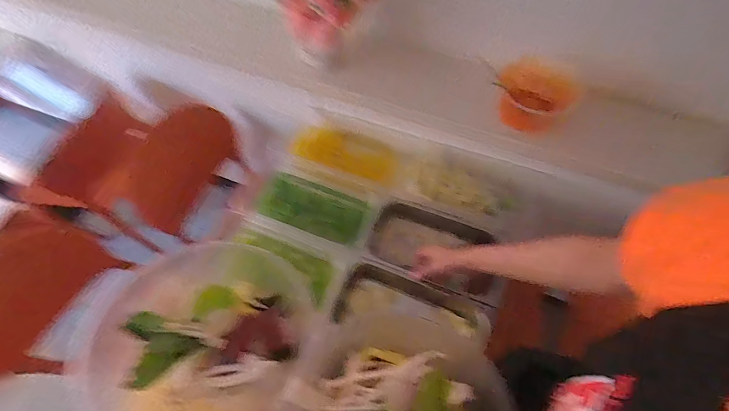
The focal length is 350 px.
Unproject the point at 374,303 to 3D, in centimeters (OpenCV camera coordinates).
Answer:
(2.3, 22.5, 81.4)

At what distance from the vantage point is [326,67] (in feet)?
2.84

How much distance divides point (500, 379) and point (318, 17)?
77.8 centimetres

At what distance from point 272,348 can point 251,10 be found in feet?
2.98

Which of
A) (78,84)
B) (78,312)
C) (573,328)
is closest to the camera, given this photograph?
(573,328)

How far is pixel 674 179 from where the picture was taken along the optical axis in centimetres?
85.0

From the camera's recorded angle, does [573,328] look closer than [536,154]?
Yes

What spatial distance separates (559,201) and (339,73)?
2.063 feet

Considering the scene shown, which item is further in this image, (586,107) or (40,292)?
(40,292)

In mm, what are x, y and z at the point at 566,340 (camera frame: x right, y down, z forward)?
(405, 272, 711)

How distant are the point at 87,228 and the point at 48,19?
0.84m

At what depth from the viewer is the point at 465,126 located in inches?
31.17

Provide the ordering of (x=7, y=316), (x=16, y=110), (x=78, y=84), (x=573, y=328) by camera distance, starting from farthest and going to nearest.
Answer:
(x=16, y=110) > (x=78, y=84) > (x=7, y=316) > (x=573, y=328)

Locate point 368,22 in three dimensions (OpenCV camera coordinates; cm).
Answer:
(0.8, -40.9, 79.2)

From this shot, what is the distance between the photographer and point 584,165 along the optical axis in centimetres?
79.9

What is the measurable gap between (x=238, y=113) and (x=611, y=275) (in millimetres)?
1081

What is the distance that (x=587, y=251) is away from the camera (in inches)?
19.75

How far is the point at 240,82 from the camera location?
1.03 metres

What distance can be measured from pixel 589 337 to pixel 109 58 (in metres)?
1.55

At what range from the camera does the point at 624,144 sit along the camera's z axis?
853 mm

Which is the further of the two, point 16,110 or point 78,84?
point 16,110

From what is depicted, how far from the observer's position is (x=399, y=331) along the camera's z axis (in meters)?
0.79

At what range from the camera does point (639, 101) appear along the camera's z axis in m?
0.77
